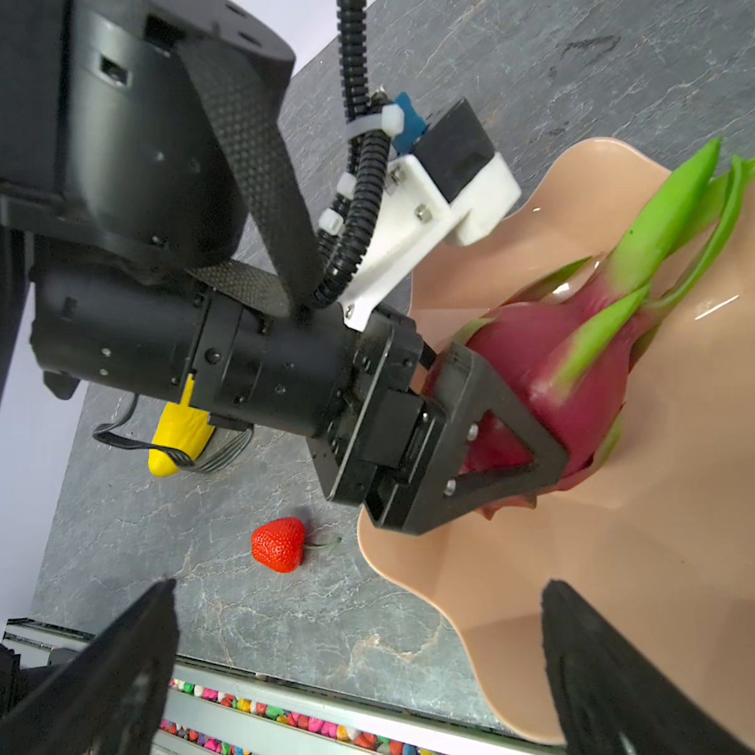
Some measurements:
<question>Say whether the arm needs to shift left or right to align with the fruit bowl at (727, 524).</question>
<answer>right</answer>
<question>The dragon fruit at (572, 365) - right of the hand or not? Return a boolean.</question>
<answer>True</answer>
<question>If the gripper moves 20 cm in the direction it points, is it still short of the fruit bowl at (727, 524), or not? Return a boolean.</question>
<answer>False</answer>
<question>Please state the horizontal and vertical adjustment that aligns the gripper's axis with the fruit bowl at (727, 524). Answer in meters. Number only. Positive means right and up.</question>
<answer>(0.158, -0.049)</answer>
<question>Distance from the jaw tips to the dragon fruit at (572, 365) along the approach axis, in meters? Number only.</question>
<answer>0.090</answer>
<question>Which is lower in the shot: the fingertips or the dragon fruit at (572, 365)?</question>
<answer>The fingertips</answer>
